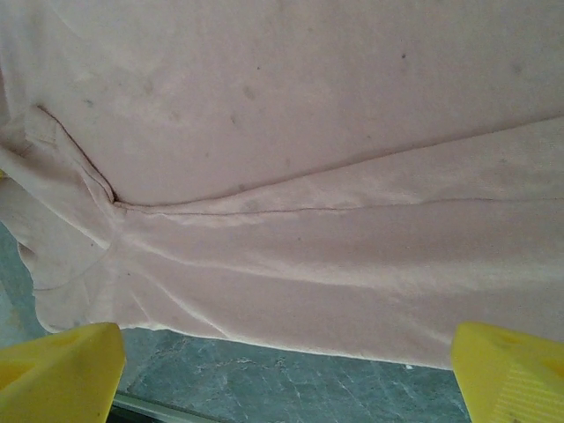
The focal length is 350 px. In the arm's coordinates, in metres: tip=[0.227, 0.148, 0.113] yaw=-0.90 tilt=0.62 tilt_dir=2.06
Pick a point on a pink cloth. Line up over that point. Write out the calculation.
Pink cloth: at (314, 176)
Going straight down, the gripper lands at: (399, 225)
Error right in the image ≈ -0.048 m
Error up in the image ≈ 0.017 m
Image right, in the arm's axes = (cos(yaw), sin(yaw)) = (cos(-0.90), sin(-0.90)) = (0.622, -0.783)
Image up, in the arm's axes = (-sin(yaw), cos(yaw)) = (0.783, 0.622)
Move = error right * image right + error up * image up = -0.048 * (0.622, -0.783) + 0.017 * (0.783, 0.622) = (-0.017, 0.048) m
Target = tip + move = (0.227, 0.148) + (-0.017, 0.048) = (0.210, 0.196) m
Length of the move = sqrt((-0.017)^2 + 0.048^2) = 0.051 m
Lined up already (within 0.02 m)? 0.051 >= 0.02, so no
